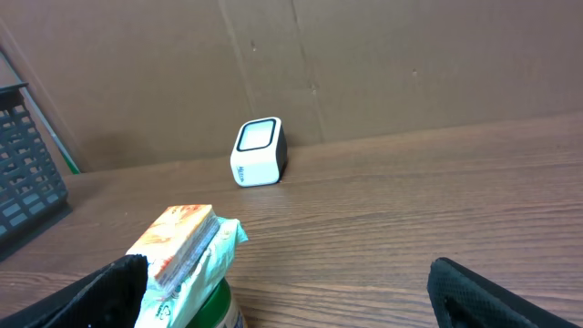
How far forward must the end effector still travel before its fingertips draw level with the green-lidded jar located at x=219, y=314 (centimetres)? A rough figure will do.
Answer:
Approximately 9 cm.
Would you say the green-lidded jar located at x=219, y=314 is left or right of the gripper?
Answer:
Left.
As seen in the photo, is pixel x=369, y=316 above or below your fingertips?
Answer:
Below.
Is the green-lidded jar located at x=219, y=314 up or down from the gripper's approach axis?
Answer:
Down.
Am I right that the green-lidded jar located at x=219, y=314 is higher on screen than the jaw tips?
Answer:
No.
